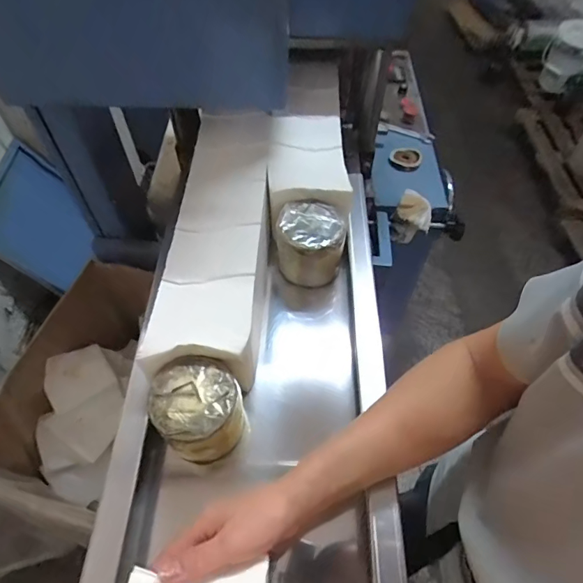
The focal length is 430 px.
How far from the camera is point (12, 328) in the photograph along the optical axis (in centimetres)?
141.0

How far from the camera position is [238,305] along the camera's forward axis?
50.5cm

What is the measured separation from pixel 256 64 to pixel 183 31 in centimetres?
12.8

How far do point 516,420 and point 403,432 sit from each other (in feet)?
0.318

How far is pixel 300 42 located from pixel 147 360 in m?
0.564

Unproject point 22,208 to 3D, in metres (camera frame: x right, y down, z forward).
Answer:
(-0.883, -0.274, 1.416)

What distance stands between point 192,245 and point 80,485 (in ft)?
1.936

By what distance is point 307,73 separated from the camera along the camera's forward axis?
80.7 centimetres

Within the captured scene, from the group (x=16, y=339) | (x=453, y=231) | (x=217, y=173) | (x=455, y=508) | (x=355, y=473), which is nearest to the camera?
(x=355, y=473)

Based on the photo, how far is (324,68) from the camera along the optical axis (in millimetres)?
755

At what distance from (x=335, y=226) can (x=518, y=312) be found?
275 millimetres

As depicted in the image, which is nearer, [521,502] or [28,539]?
[521,502]

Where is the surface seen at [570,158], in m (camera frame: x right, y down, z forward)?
(1.299, -0.619, 2.010)

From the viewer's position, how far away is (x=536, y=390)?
1.124 feet

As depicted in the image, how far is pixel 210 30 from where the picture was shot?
2.184 ft

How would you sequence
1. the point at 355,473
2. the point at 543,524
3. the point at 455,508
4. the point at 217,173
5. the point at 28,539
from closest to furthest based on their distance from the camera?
1. the point at 543,524
2. the point at 355,473
3. the point at 455,508
4. the point at 217,173
5. the point at 28,539

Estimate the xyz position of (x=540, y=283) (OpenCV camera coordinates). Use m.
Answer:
(0.228, -0.007, 0.395)

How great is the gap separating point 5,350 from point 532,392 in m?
1.504

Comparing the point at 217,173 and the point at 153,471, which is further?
the point at 217,173

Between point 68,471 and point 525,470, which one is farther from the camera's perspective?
point 68,471

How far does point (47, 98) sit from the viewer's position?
0.628 meters

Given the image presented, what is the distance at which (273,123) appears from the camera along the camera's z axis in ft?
2.322

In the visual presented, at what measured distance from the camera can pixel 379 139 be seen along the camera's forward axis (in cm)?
107.1
